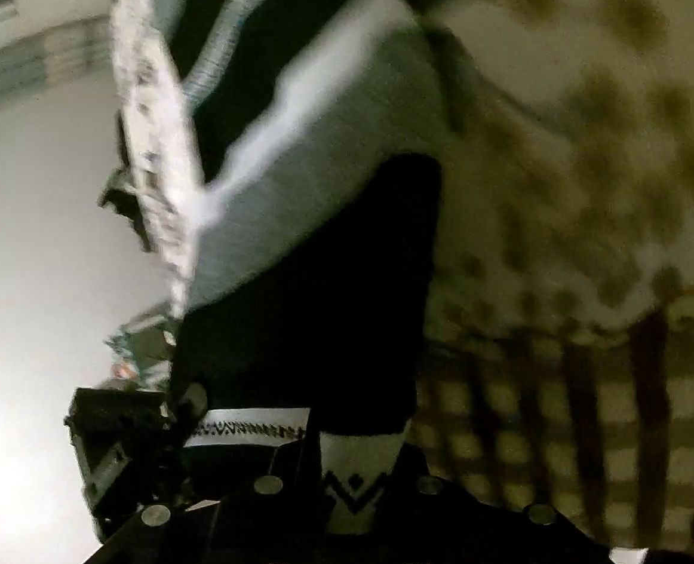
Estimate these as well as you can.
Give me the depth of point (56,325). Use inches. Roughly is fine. 59 inches.
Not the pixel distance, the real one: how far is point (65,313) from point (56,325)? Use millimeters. 89 millimeters.
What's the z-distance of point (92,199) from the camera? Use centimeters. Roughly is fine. 166 centimeters.
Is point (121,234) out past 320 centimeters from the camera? No.
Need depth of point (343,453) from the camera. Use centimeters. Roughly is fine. 8 centimeters.
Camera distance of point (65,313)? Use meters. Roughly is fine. 1.53 meters.
